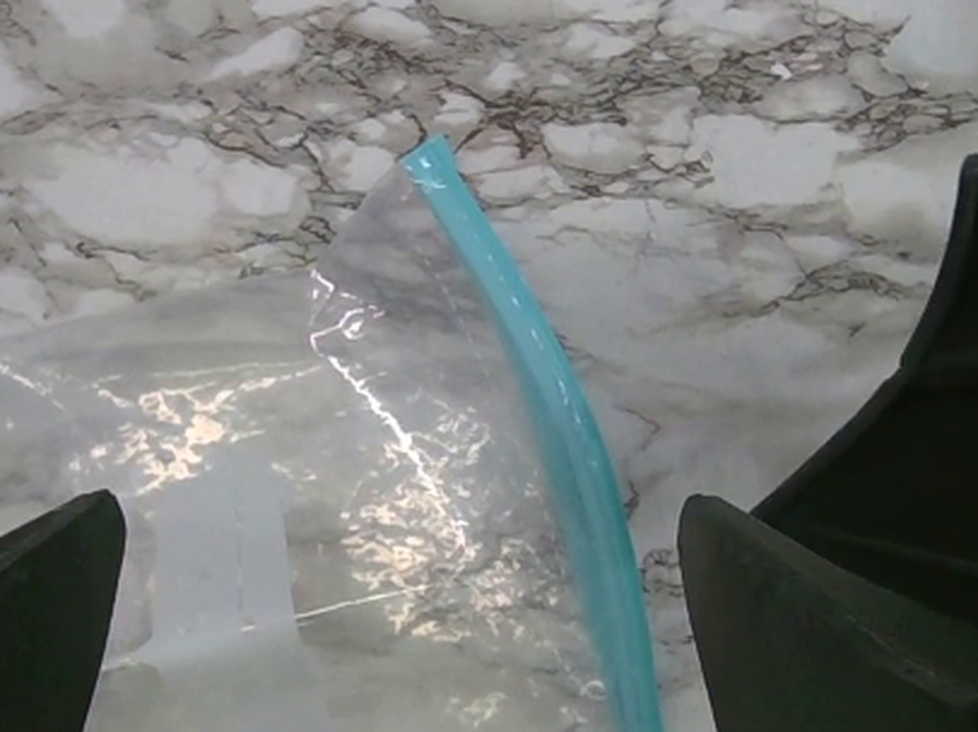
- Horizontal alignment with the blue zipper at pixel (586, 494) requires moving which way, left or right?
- The side of the gripper that the blue zipper at pixel (586, 494) is on is the right.
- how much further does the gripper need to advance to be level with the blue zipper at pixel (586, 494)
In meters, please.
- Along the gripper's pointing direction, the blue zipper at pixel (586, 494) lies ahead of the fingertips by 0.08m.
